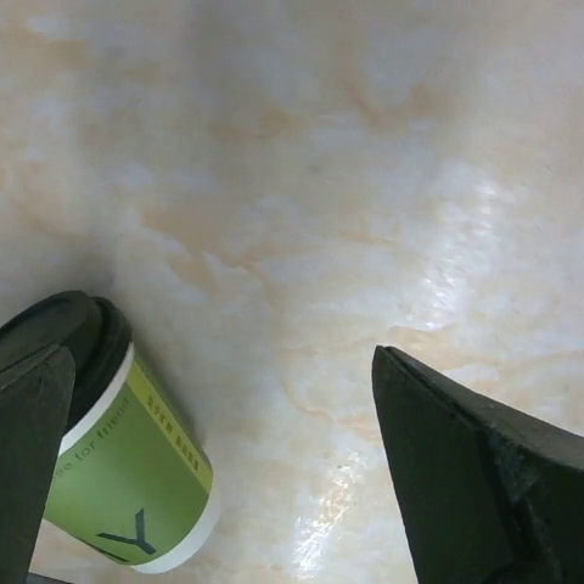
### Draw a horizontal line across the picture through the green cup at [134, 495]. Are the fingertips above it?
Yes.

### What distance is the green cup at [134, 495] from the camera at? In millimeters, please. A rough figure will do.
~232 mm.

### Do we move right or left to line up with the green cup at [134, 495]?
Left.

